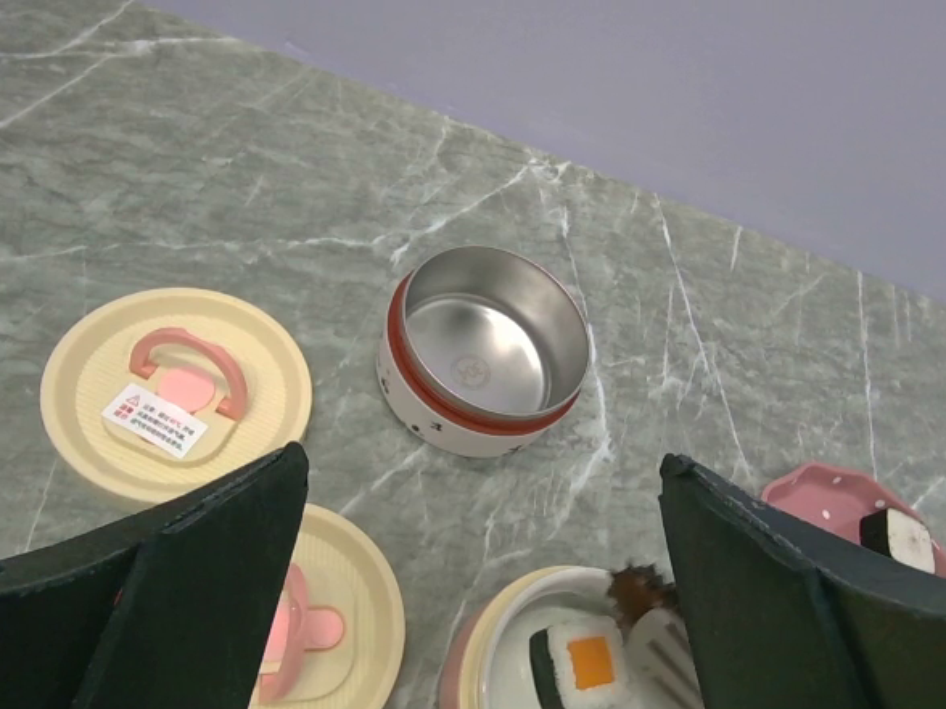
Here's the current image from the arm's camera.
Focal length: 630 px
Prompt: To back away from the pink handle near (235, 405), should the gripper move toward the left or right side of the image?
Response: right

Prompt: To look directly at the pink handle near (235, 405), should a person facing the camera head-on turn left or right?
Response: right

